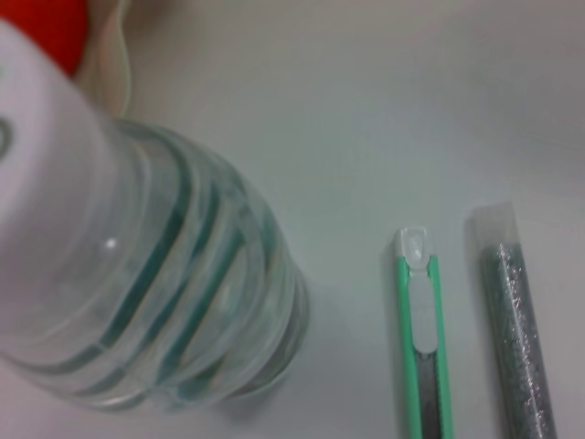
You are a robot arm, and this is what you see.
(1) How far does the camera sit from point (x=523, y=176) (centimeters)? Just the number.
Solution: 22.7
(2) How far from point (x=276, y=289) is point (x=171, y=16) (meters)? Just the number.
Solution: 0.190
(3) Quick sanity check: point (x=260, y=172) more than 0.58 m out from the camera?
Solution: No.
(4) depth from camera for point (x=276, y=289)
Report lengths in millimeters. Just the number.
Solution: 125
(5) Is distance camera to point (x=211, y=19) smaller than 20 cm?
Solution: No.
